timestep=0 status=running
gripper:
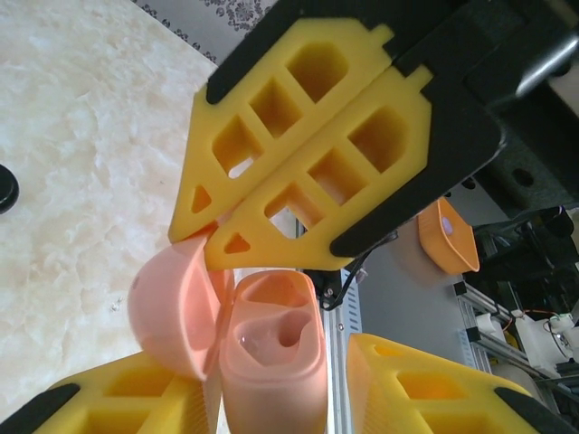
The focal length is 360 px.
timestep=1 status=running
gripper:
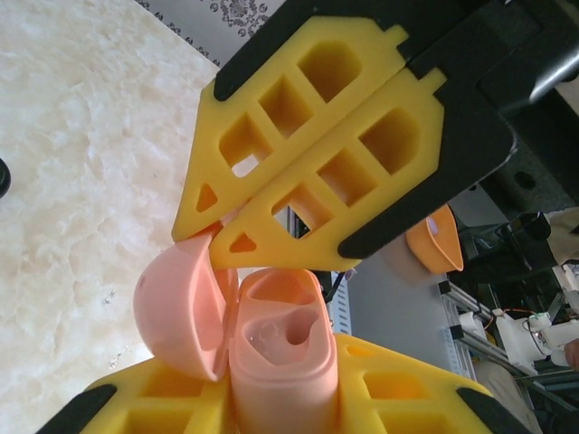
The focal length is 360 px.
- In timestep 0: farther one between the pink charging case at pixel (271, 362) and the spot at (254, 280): The spot at (254, 280).
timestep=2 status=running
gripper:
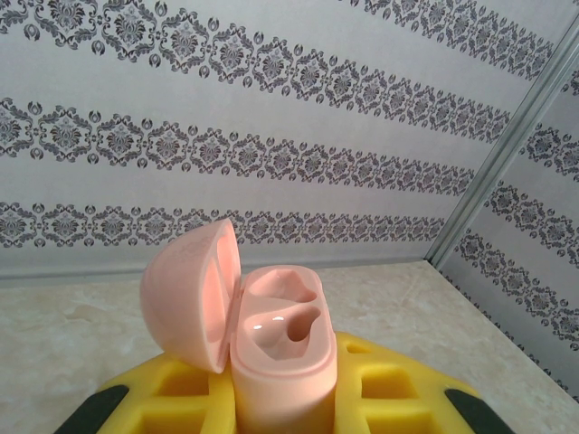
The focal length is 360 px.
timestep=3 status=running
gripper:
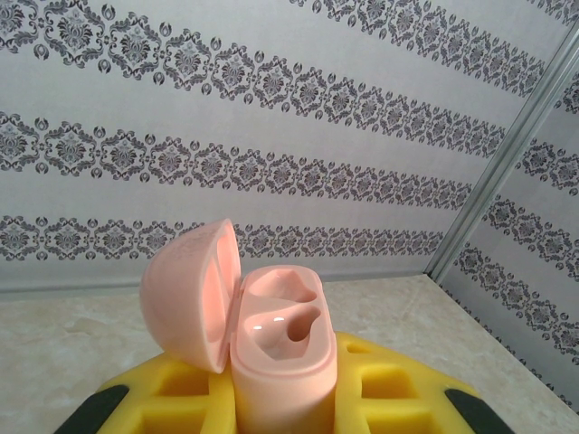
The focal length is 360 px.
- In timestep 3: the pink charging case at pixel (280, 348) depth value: 79 mm.
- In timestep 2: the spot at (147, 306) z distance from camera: 68 mm.
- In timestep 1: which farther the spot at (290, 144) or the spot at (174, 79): The spot at (174, 79).
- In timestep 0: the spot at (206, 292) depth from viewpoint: 78 mm.
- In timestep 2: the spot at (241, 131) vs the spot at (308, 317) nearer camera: The spot at (308, 317).
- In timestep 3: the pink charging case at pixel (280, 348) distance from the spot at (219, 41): 444 mm.
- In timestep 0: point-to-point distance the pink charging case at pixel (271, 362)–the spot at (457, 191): 86 mm.
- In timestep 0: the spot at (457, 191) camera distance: 119 mm.
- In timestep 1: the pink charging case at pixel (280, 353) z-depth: 70 mm.
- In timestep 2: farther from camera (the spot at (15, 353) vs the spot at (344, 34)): The spot at (344, 34).
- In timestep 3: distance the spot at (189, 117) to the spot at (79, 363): 332 mm.
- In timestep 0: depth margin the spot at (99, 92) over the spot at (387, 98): 335 mm.
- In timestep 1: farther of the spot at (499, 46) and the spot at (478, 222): The spot at (478, 222).
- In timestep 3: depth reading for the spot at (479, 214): 832 mm.
